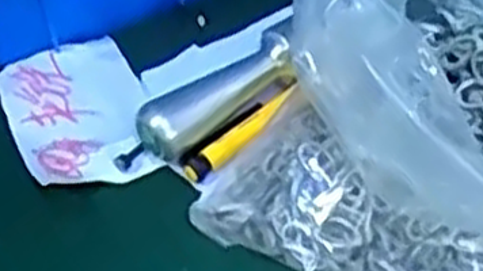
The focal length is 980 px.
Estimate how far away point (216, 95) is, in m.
0.345
